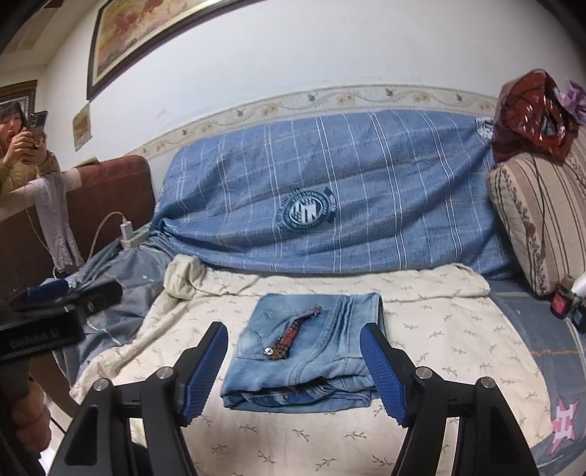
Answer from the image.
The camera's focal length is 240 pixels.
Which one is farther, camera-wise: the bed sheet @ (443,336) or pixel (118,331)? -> pixel (118,331)
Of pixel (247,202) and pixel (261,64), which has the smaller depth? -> pixel (247,202)
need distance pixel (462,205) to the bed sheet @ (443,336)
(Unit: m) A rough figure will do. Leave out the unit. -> 0.38
